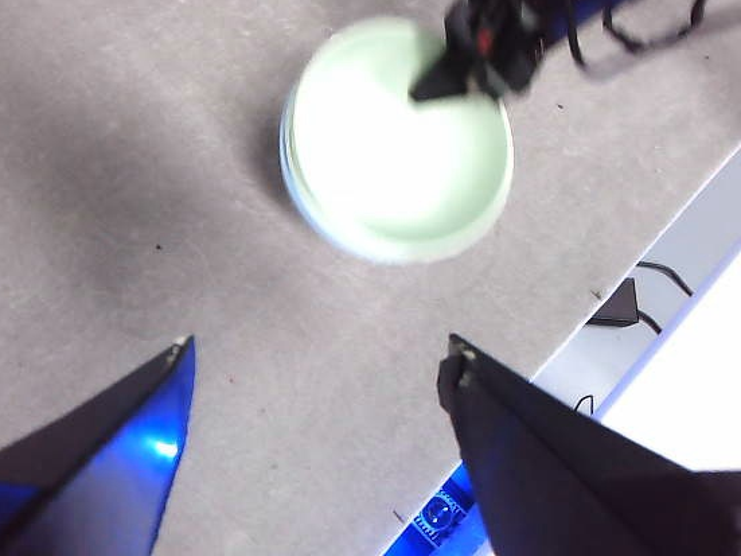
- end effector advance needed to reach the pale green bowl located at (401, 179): 11.6in
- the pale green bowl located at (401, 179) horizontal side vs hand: Right
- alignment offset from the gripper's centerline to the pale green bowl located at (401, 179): Right by 2.2in; down by 1.6in
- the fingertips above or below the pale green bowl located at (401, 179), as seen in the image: Below
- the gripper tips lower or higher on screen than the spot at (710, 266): Lower
